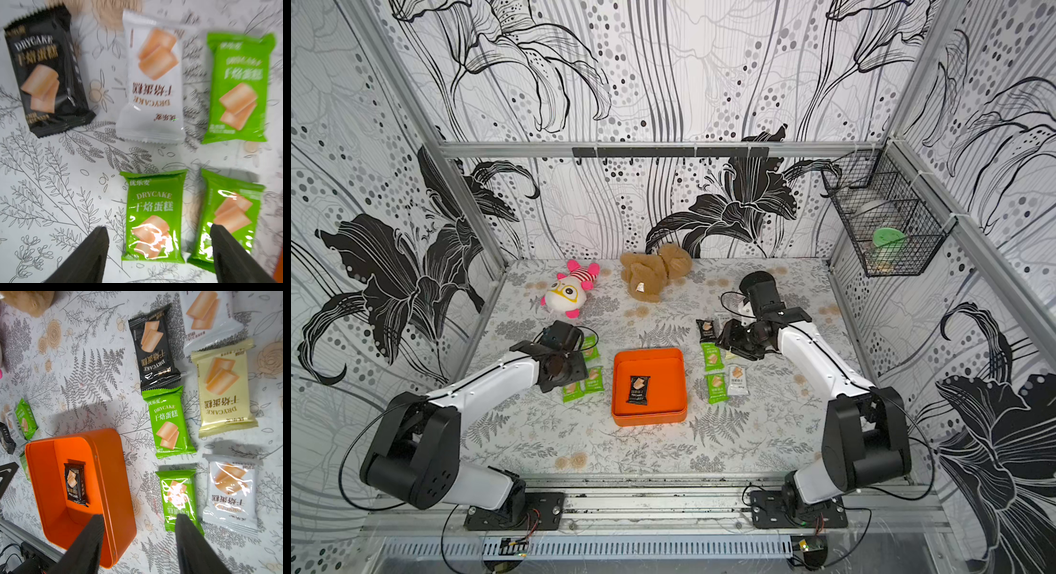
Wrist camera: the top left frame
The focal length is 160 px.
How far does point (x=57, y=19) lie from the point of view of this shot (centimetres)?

12.3 centimetres

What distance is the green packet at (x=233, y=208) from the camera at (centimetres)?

12.1 centimetres

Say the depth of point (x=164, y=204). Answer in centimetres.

12.7 centimetres

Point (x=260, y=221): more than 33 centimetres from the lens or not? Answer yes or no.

No

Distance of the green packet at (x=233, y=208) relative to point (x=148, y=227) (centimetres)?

7.0 centimetres

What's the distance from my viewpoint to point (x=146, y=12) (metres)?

0.134 metres

